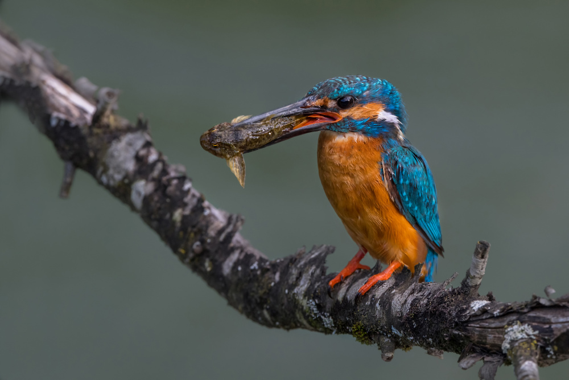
[request] Give me the depth of the bird at (370, 174).
[A] 0.194 metres [B] 0.355 metres
[reply] B
[request] From the camera, how far is the spot at pixel (356, 130)?
[A] 0.143 metres [B] 0.573 metres [C] 0.361 metres [D] 0.227 metres
[reply] C
[request] Which one is deeper in the image, the spot at pixel (374, 240) or the spot at pixel (508, 321)?
[A] the spot at pixel (508, 321) [B] the spot at pixel (374, 240)
[reply] B
[request] What's the straight distance from the spot at pixel (508, 321) over to the bird at (370, 174)?
[A] 0.122 metres [B] 0.061 metres [C] 0.086 metres
[reply] A
[request] Would the spot at pixel (452, 307) be more than 0.2 metres from the camera in this shot?
[A] No [B] Yes
[reply] B
[request] I'm wondering how far the spot at pixel (452, 307) is from the spot at pixel (374, 240).
[A] 0.092 metres [B] 0.145 metres
[reply] A
